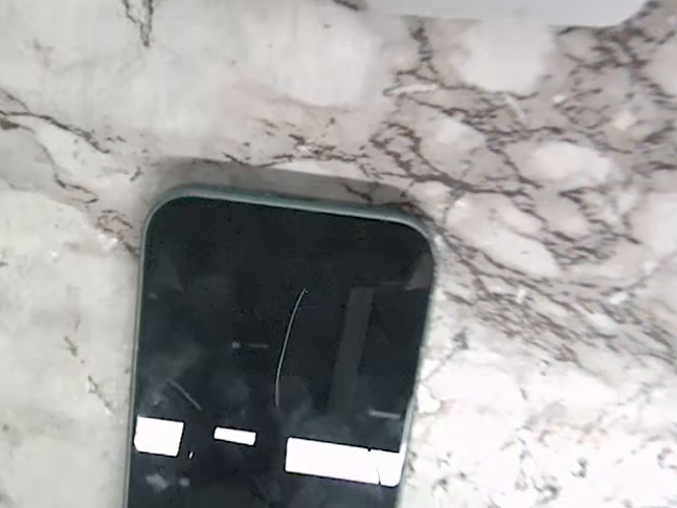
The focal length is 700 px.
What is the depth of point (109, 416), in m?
0.183
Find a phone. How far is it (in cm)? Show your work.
Pixel: (283, 290)
Endpoints: (130, 451), (400, 483)
Span in the image = √((400 − 130)² + (483 − 451)²) = 272 px
Physical span ≈ 6.9 cm
Distance from the camera = focal length × physical span ÷ span in the image = 700 × 6.9 ÷ 272 = 17.8 cm
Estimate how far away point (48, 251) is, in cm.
17.1
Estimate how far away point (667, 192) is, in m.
0.166
